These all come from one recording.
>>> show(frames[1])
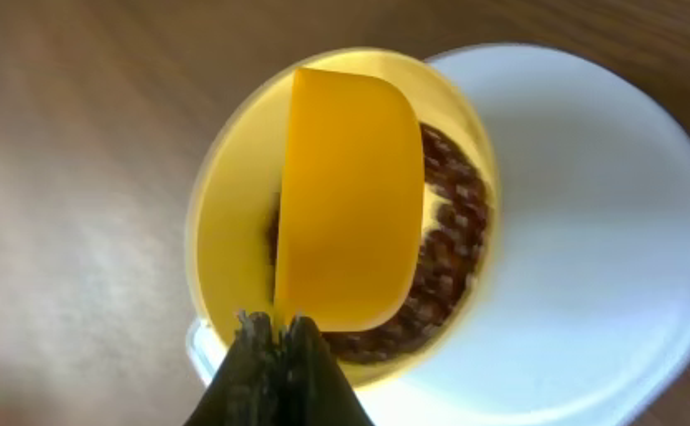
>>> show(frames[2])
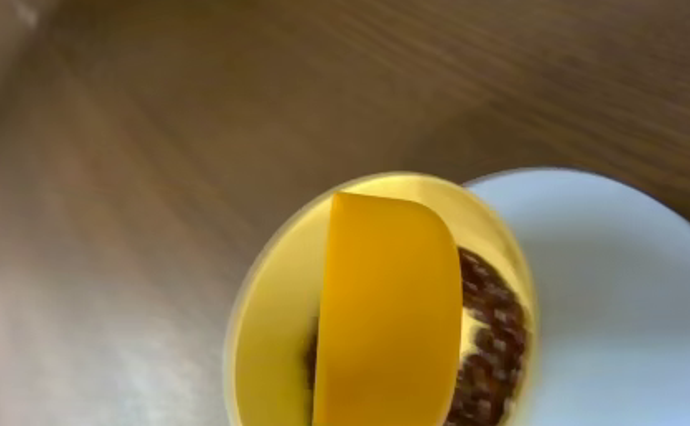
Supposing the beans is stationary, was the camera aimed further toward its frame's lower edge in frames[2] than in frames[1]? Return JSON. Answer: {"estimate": "no"}
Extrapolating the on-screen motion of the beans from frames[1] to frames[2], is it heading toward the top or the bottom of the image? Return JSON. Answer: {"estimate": "the bottom"}
